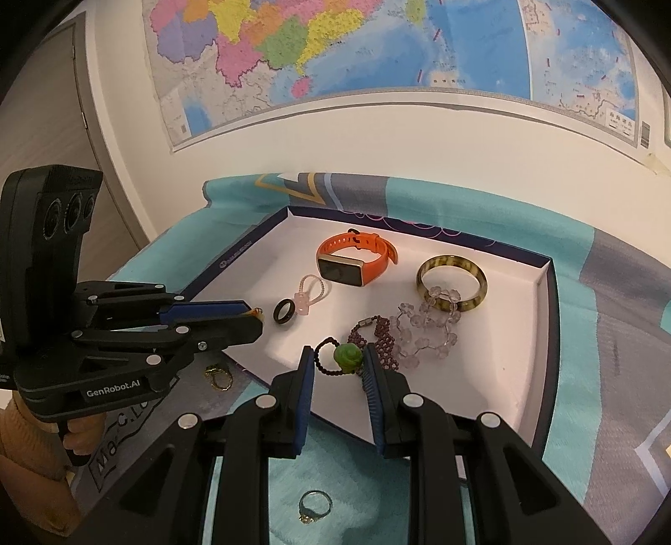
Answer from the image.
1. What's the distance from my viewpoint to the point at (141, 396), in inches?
3.1 in
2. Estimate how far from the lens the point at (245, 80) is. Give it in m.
0.289 m
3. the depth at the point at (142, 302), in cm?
12.7 cm
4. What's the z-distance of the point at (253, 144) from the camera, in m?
0.380 m
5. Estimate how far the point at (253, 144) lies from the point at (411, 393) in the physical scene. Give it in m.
0.449 m
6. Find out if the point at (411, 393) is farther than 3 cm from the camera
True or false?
true
